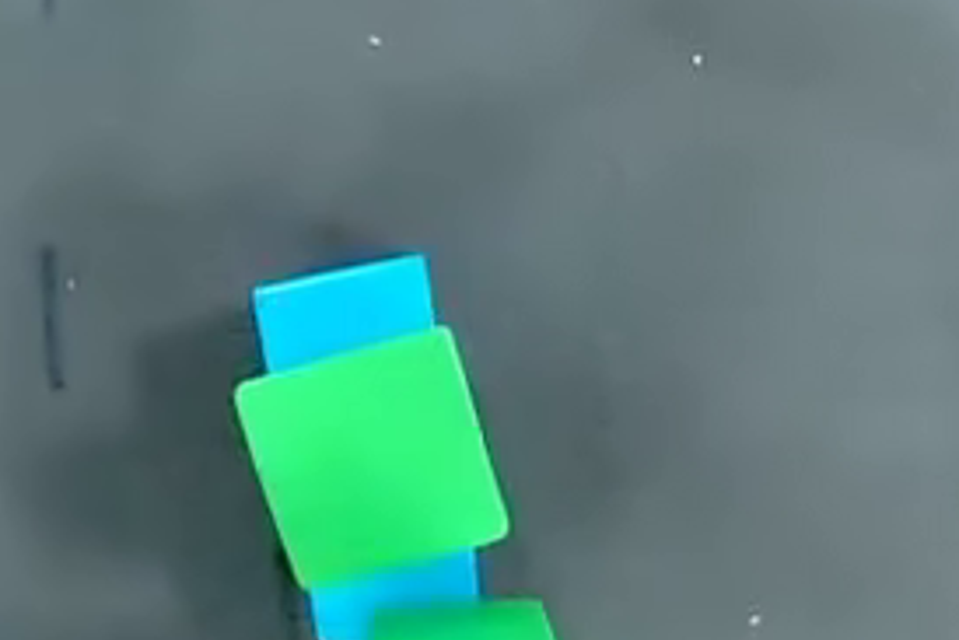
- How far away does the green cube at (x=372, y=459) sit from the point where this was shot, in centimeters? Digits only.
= 9.6
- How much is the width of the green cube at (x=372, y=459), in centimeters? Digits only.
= 2.9
